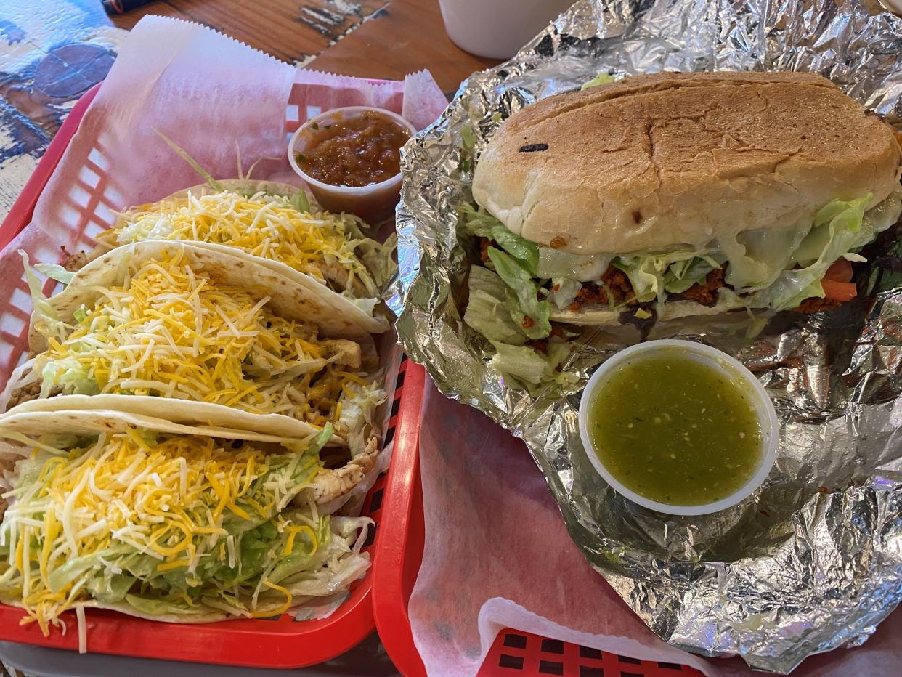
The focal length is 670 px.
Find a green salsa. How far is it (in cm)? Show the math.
Position in the image: (675, 428)
Endpoints: (595, 397), (757, 462)
Size in pixels = √((757 − 595)² + (462 − 397)²) = 175 px
Actual size ≈ 6.2 cm
Distance = focal length × actual size ÷ size in pixels = 670 × 6.2 ÷ 175 = 23.7 cm
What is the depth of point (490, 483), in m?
0.257
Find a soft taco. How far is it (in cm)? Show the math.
Position in the image: (269, 239)
Endpoints: (123, 212), (388, 269)
Size in pixels = √((388 − 123)² + (269 − 212)²) = 271 px
Actual size ≈ 11.1 cm
Distance = focal length × actual size ÷ size in pixels = 670 × 11.1 ÷ 271 = 27.4 cm
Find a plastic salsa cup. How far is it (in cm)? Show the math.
Position in the image: (714, 365)
Endpoints: (584, 388), (778, 446)
Size in pixels = √((778 − 584)² + (446 − 388)²) = 202 px
Actual size ≈ 7.3 cm
Distance = focal length × actual size ÷ size in pixels = 670 × 7.3 ÷ 202 = 24.2 cm
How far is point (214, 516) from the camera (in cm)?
21.0
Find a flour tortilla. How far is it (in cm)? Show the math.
Position in the image: (218, 271)
Endpoints: (29, 335), (370, 335)
Size in pixels = 370 − 29 = 341 px
Actual size ≈ 12.5 cm
Distance = focal length × actual size ÷ size in pixels = 670 × 12.5 ÷ 341 = 24.6 cm
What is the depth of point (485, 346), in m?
0.267
